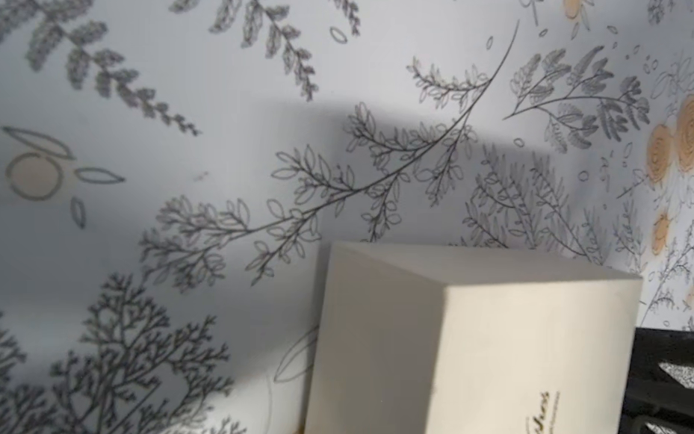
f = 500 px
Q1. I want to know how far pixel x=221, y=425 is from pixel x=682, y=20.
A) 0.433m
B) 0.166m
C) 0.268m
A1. C

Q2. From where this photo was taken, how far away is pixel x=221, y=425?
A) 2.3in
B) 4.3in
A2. B

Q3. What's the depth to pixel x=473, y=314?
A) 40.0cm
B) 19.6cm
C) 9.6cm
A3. C

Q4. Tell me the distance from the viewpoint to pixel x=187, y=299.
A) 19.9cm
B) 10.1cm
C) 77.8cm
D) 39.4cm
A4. B

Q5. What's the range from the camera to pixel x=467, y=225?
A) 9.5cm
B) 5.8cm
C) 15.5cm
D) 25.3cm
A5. C

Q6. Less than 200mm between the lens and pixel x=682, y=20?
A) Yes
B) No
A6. B

